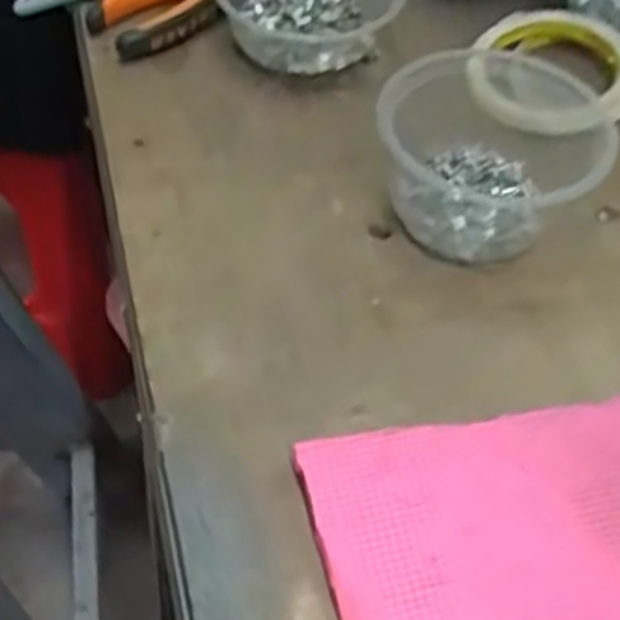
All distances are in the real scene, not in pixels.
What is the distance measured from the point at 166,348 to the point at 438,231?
0.159 m

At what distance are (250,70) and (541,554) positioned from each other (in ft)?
1.148

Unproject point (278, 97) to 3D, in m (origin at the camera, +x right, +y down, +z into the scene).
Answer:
(-0.021, -0.125, 0.589)

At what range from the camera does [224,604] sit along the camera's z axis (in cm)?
37.4

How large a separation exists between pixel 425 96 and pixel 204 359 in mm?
187

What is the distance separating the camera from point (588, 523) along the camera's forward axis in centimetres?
40.2

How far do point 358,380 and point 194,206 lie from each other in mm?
141

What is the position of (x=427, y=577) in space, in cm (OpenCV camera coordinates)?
(4.8, 11.0, 37.9)

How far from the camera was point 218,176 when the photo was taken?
1.778 feet

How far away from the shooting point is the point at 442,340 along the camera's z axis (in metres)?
0.483

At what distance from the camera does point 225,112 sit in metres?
0.577

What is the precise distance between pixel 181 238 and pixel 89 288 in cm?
61.8

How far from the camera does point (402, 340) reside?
47.8 centimetres

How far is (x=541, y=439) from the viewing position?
0.430 metres

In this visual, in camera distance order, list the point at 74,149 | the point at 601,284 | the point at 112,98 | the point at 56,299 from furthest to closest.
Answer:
the point at 56,299 → the point at 74,149 → the point at 112,98 → the point at 601,284

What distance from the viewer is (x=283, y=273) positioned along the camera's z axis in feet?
1.622

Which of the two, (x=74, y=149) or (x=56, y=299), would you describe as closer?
(x=74, y=149)

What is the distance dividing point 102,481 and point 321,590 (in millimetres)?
750

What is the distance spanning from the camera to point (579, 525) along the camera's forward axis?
0.401 meters

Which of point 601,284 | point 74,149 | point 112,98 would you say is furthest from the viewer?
point 74,149

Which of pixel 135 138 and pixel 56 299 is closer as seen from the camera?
pixel 135 138

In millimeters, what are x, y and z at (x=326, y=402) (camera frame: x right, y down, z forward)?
(7, 44, 443)
